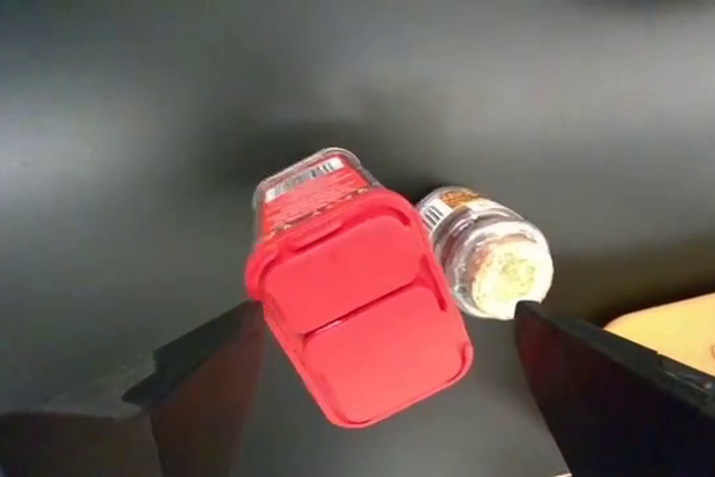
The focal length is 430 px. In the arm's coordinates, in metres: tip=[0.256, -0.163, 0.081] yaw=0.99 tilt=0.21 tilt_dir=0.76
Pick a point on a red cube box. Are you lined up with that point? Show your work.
Red cube box: at (355, 312)
Going straight down, the gripper lands at: (387, 310)
Offset right in the picture ≈ -0.009 m
Offset up in the picture ≈ 0.000 m
Picture right, in the arm's axes = (cos(yaw), sin(yaw)) = (cos(0.99), sin(0.99)) = (0.549, 0.836)
Picture up, in the arm's axes = (-sin(yaw), cos(yaw)) = (-0.836, 0.549)
Move = offset right × picture right + offset up × picture up = -0.009 × (0.549, 0.836) + 0.000 × (-0.836, 0.549) = (-0.005, -0.008) m
Target = tip + move = (0.256, -0.163) + (-0.005, -0.008) = (0.251, -0.171) m
Length of the move = √((-0.005)² + (-0.008)²) = 0.009 m
Lined up (within 0.02 m)? 0.009 < 0.02, so yes
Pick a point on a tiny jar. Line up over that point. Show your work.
Tiny jar: at (487, 252)
Going straight down, the gripper lands at: (387, 310)
Offset right in the picture ≈ 0.042 m
Offset up in the picture ≈ 0.002 m
Picture right, in the arm's axes = (cos(yaw), sin(yaw)) = (cos(0.99), sin(0.99)) = (0.549, 0.836)
Picture up, in the arm's axes = (-sin(yaw), cos(yaw)) = (-0.836, 0.549)
Move = offset right × picture right + offset up × picture up = 0.042 × (0.549, 0.836) + 0.002 × (-0.836, 0.549) = (0.021, 0.036) m
Target = tip + move = (0.256, -0.163) + (0.021, 0.036) = (0.277, -0.127) m
Length of the move = √(0.021² + 0.036²) = 0.042 m
Lined up already (within 0.02 m)? 0.042 ≥ 0.02, so no
